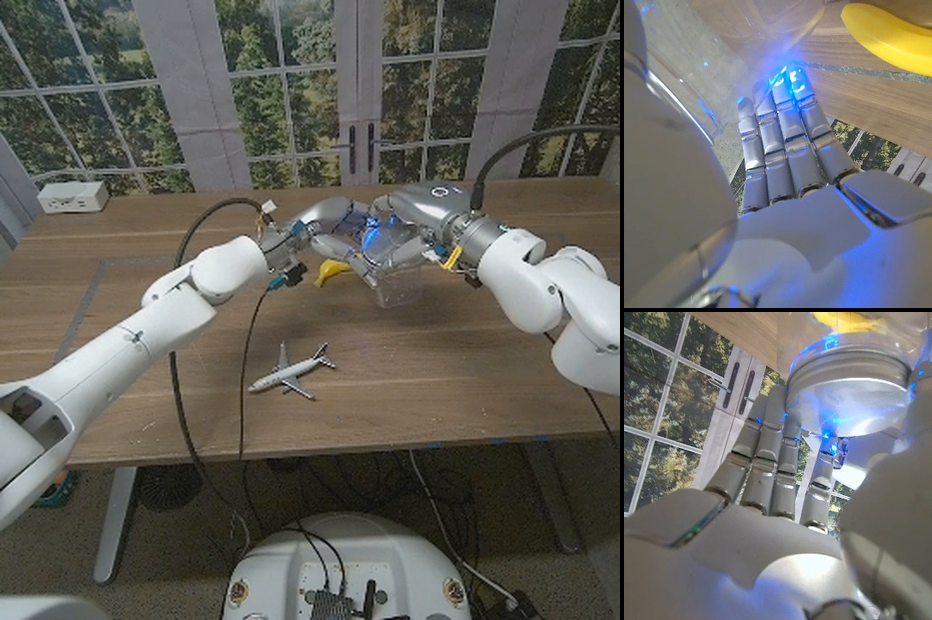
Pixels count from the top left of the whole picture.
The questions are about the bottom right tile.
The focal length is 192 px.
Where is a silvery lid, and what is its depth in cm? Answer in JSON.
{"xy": [846, 389], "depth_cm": 10.8}
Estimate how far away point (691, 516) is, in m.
0.07
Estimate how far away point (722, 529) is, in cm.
6.4
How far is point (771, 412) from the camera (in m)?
0.12
